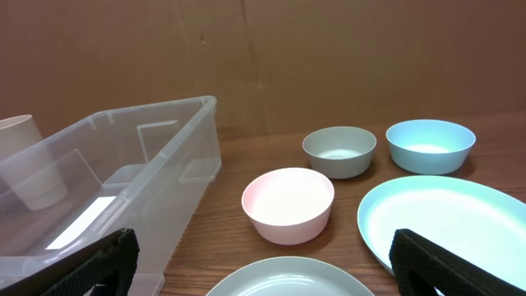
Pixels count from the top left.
From the camera's perspective, does the plate at pixel [278, 275] sit right or left of the hand? Right
Relative to the photo, should the bowl at pixel [288, 197] be pushed down or up so it arrives at the plate at pixel [278, 275]? Down
Should the gripper move to the right or to the left in order to line up with the bowl at pixel [288, 197]? Right
